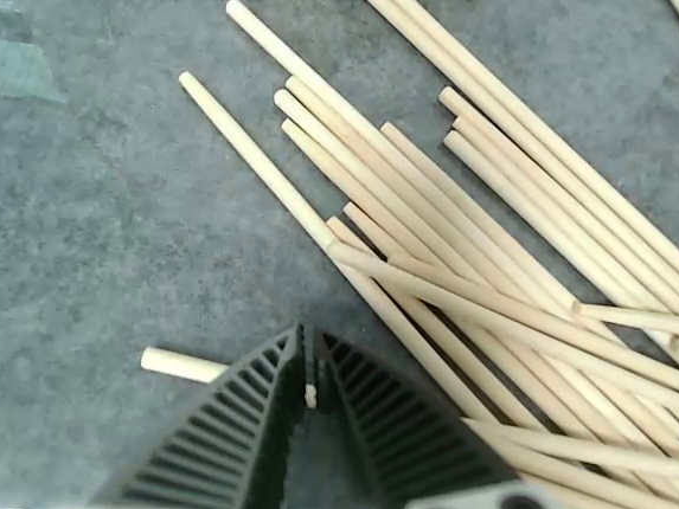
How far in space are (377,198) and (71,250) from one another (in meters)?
0.088

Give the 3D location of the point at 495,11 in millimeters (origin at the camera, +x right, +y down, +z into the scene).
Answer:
(56, -88, 194)

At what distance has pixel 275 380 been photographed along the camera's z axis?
0.105 metres

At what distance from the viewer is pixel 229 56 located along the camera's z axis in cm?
17.1

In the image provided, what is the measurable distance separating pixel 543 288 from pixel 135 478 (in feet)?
0.419

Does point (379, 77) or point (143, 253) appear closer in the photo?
point (143, 253)

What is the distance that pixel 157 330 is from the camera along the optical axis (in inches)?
5.79

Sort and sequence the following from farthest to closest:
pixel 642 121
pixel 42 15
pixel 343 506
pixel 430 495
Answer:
pixel 642 121 > pixel 42 15 > pixel 343 506 > pixel 430 495

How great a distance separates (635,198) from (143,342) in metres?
0.165

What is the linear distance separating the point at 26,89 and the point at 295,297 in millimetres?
99

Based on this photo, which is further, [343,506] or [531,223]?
[531,223]

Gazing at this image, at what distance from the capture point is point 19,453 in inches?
5.29

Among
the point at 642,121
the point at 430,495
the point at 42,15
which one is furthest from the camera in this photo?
the point at 642,121

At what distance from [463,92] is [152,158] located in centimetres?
10.3

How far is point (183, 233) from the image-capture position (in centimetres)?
15.5

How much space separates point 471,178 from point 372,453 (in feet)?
0.371

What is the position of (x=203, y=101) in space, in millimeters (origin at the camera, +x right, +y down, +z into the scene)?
(-41, -47, 164)

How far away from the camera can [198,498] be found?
0.252ft

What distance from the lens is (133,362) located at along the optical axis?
14.4 centimetres

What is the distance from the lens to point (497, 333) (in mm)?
161

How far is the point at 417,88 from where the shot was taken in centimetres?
18.0

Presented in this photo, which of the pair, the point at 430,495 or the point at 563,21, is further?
the point at 563,21

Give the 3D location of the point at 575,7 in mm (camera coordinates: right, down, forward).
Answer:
(88, -92, 200)
